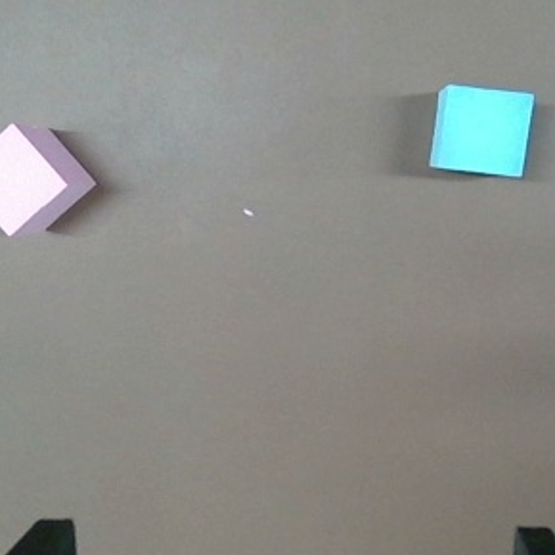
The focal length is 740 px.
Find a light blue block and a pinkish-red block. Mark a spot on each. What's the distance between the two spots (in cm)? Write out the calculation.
Light blue block: pixel (483, 123), depth ≈ 52.7 cm
Pinkish-red block: pixel (23, 178), depth ≈ 54.1 cm
Offset in the image plane ≈ 33.5 cm
Depth offset = 54.1 - 52.7 = 1.4 cm
Total distance = √(offset in the image plane² + depth offset²) = √(33.5² + 1.4²) = 33.5 cm
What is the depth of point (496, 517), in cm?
63.4
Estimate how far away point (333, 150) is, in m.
0.59
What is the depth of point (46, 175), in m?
0.54
